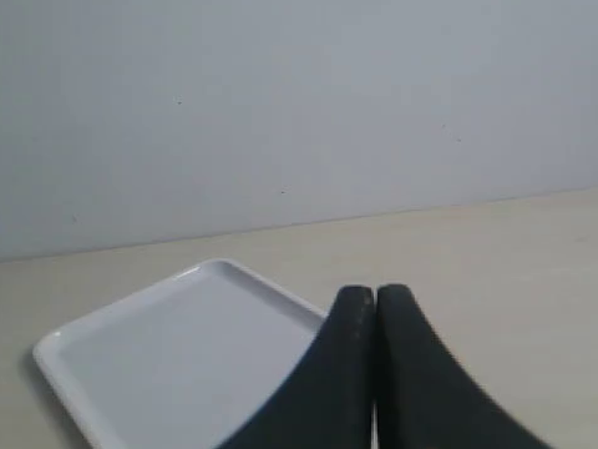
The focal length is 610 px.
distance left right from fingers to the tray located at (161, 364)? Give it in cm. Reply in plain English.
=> The left/right displacement of the tray located at (161, 364) relative to the tool tip is 16.1 cm to the left.
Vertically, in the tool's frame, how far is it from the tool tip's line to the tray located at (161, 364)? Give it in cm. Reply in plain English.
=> In the eye-in-hand camera, the up/down gap between the gripper's aim and the tray located at (161, 364) is 24.5 cm down.
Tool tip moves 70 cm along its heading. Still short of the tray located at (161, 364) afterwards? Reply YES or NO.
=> NO
